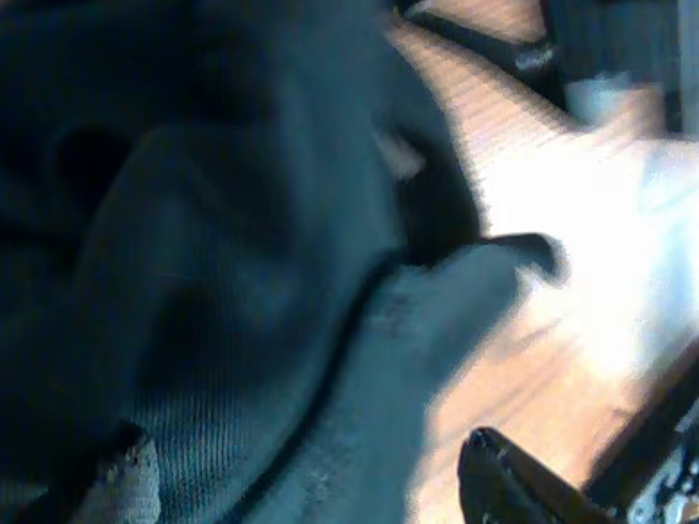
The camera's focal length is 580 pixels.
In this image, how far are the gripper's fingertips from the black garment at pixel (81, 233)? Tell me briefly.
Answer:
The distance from the fingertips to the black garment at pixel (81, 233) is 9.4 centimeters.
